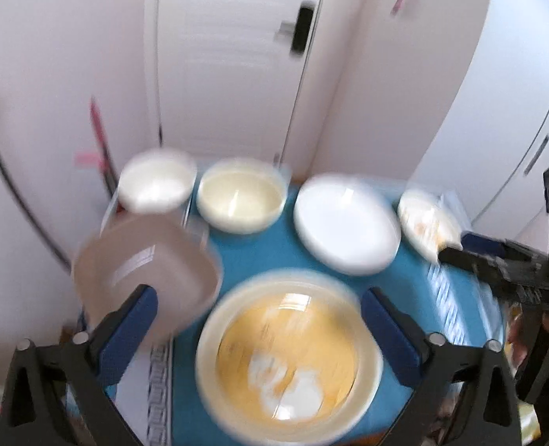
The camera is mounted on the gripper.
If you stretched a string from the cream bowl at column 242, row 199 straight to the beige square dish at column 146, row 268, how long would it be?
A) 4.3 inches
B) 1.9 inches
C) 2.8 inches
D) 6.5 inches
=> D
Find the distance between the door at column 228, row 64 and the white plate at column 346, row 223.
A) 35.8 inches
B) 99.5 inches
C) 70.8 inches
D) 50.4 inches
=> A
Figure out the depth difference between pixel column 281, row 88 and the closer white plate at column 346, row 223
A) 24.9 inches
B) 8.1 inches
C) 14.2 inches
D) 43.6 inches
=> A
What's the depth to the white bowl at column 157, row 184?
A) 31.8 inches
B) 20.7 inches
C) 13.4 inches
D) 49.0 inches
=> C
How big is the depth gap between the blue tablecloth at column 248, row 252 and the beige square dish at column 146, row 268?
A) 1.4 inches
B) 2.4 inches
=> B
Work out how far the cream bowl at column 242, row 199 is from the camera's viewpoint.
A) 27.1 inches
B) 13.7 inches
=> B
